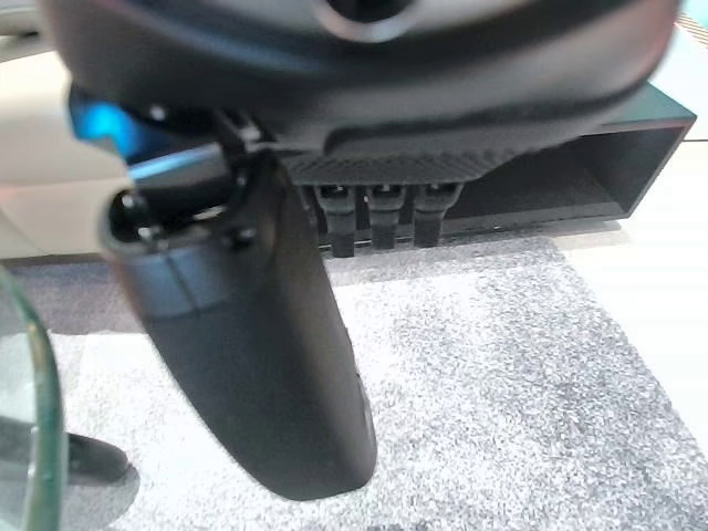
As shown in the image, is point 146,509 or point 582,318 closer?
point 146,509

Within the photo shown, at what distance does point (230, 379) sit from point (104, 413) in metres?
0.526

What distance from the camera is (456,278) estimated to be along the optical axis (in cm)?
56.5

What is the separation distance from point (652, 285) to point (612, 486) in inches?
12.83

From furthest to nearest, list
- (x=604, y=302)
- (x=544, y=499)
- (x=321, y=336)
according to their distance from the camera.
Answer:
1. (x=604, y=302)
2. (x=544, y=499)
3. (x=321, y=336)

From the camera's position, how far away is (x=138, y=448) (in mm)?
417

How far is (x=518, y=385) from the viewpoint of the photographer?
0.441 metres

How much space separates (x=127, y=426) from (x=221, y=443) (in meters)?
0.477

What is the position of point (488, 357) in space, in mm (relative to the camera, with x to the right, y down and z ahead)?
(189, 115, 468)

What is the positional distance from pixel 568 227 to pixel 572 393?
1.071 ft

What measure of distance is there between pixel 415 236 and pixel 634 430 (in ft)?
1.465

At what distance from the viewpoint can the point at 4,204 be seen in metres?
0.479

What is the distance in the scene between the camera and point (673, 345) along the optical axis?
1.508 feet

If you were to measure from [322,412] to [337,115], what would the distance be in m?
0.061

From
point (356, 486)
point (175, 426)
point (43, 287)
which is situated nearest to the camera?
point (356, 486)

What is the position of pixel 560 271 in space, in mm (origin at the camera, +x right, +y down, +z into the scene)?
(345, -7, 558)

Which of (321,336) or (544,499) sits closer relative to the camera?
(321,336)

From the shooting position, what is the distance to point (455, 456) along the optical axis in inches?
15.42

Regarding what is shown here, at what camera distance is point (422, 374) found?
459 millimetres

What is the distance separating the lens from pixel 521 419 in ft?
1.356

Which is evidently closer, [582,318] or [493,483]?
[493,483]

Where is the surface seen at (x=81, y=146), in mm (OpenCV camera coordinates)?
(-347, -164, 423)

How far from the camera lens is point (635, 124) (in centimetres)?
45.8
